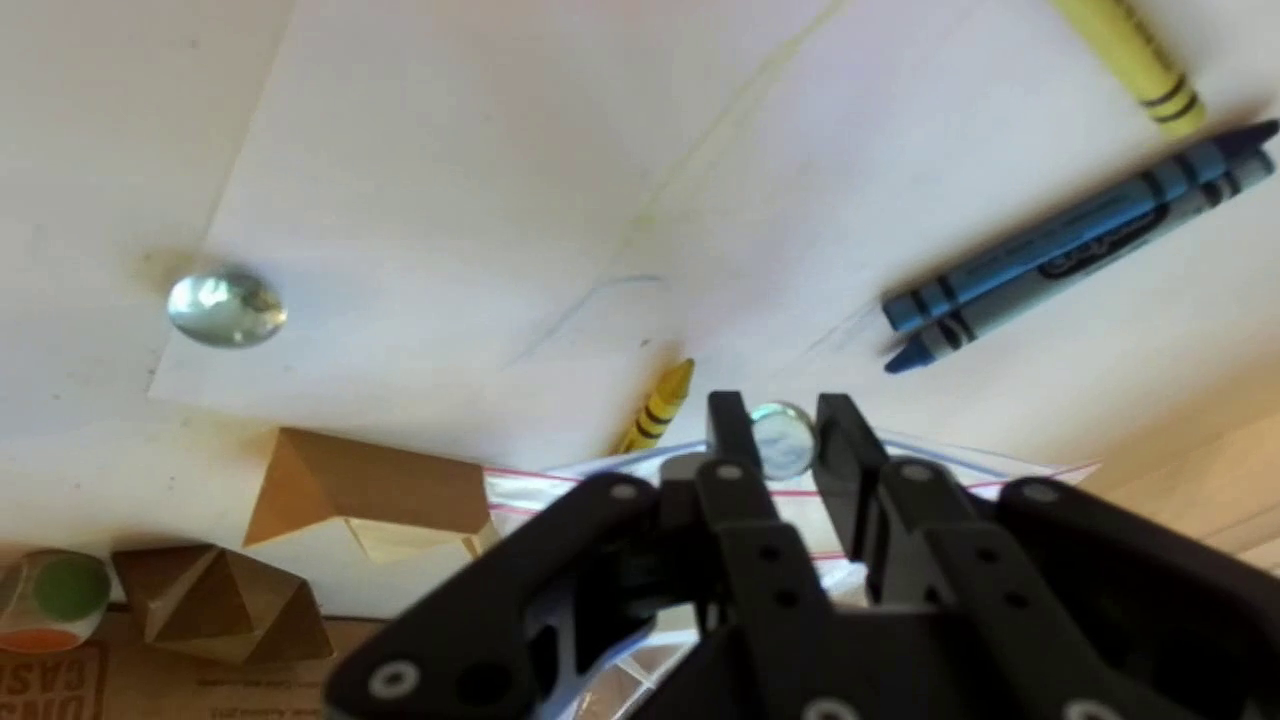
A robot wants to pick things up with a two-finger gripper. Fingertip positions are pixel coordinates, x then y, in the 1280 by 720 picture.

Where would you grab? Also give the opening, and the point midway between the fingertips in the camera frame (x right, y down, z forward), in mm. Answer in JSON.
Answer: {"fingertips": [[221, 441], [507, 509]], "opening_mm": 76, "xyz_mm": [-66, 29, 184]}

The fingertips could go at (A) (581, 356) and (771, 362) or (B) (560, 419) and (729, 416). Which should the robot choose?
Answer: B

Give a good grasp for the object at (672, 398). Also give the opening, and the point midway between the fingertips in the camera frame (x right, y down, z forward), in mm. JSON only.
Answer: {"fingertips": [[596, 405], [708, 409]], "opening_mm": 31, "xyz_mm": [2, 12, 189]}

